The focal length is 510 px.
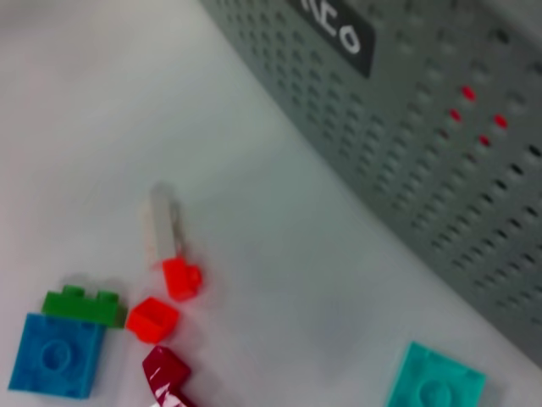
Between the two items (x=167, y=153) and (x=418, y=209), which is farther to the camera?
(x=167, y=153)

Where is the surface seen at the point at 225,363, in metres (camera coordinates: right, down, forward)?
(-0.022, 0.068, 0.223)

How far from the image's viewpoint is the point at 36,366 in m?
0.216

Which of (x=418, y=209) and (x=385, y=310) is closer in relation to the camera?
(x=418, y=209)

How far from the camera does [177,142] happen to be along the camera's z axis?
25.8cm

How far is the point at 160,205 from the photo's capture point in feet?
0.773

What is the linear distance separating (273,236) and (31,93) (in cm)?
15.0

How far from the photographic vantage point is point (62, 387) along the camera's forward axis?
214 millimetres

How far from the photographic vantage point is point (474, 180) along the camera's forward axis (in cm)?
14.4

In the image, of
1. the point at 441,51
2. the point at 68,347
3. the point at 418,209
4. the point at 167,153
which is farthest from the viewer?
the point at 167,153

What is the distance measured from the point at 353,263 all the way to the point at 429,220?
0.055 meters

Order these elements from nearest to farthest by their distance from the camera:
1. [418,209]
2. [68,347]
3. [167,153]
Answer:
[418,209] → [68,347] → [167,153]

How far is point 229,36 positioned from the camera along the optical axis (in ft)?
0.847

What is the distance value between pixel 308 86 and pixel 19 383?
0.169m

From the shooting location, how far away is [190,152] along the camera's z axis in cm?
25.6

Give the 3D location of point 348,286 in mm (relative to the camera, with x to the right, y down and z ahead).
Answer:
(33, 36, 231)

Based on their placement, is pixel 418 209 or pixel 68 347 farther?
pixel 68 347

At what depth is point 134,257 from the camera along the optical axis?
9.45 inches

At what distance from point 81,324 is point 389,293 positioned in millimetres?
134

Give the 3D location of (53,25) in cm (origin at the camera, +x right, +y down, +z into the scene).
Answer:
(-12.2, -9.9, 28.5)

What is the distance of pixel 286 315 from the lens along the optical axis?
8.99 inches

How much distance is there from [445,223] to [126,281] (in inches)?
5.62

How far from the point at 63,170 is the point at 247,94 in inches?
3.92
